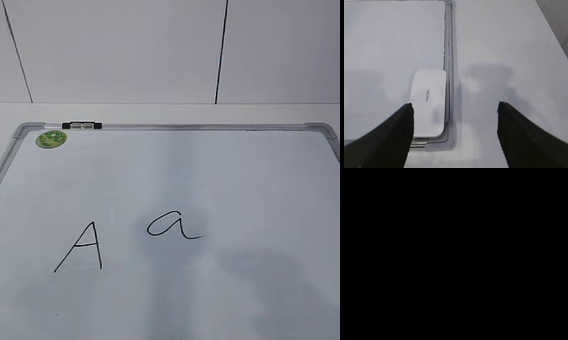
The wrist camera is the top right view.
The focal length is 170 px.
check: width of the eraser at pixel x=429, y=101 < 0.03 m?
Nope
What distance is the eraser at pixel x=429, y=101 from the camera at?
11 in
